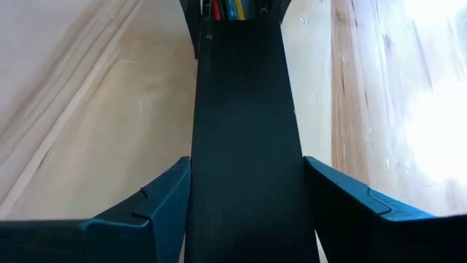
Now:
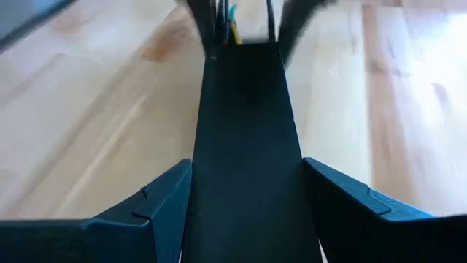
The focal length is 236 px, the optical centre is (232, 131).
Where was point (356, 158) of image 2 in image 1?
[320, 94]
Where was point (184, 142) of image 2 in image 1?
[169, 80]
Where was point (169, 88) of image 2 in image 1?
[147, 27]
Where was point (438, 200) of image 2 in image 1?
[377, 125]
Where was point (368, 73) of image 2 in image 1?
[333, 22]
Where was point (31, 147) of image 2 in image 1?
out of view
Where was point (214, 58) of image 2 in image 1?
moved
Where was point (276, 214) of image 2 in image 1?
moved
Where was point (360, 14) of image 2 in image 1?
out of view
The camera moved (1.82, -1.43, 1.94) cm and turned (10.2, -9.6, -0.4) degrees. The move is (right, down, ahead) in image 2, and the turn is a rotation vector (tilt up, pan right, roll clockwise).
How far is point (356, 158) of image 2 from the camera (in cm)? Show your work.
Match in image 1: (320, 94)
Lens distortion: small
Corrected for the turn = (320, 94) rotated by (-10.2, 9.6, 0.4) degrees = (367, 136)
Parallax in y = 136 - 158 = -22 px
Pixels from centre = 136 - 131 = 5 px
Depth = (focal length · move down - pixels from centre · move ahead) / parallax = (236 · (-1.43) - 5 · 1.94) / (-22) = (-337.48 - 9.7) / (-22) = -347.18 / (-22) = 15.8 cm
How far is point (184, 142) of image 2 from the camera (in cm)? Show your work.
Match in image 1: (169, 80)
Lens distortion: small
Corrected for the turn = (169, 80) rotated by (-10.2, 9.6, 0.4) degrees = (211, 123)
Parallax in x = 211 - 184 = 27 px
Pixels from centre = 211 - 232 = -21 px
Depth = (focal length · move right - pixels from centre · move ahead) / parallax = (236 · 1.82 - (-21) · 1.94) / 27 = (429.52 - (-40.74)) / 27 = 470.26 / 27 = 17.4 cm
